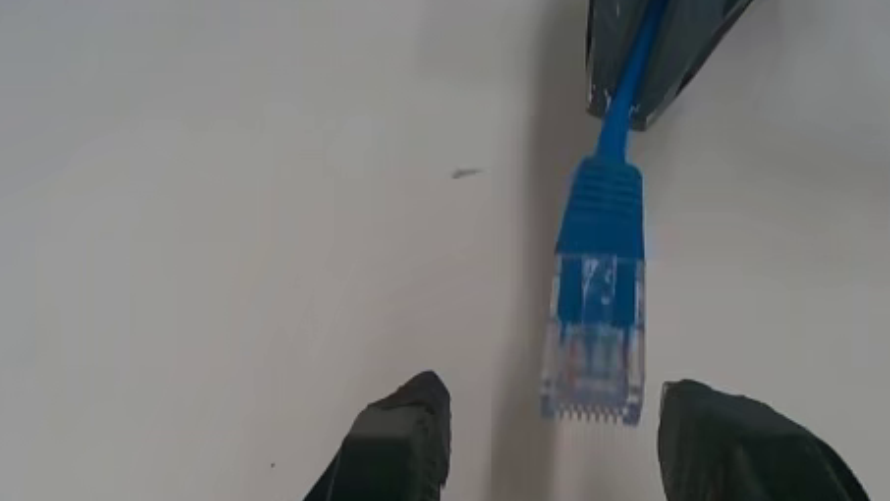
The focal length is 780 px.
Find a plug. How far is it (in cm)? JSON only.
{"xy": [594, 327], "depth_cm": 9.6}
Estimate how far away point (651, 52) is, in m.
0.117
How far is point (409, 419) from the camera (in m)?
0.100
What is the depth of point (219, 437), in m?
0.154
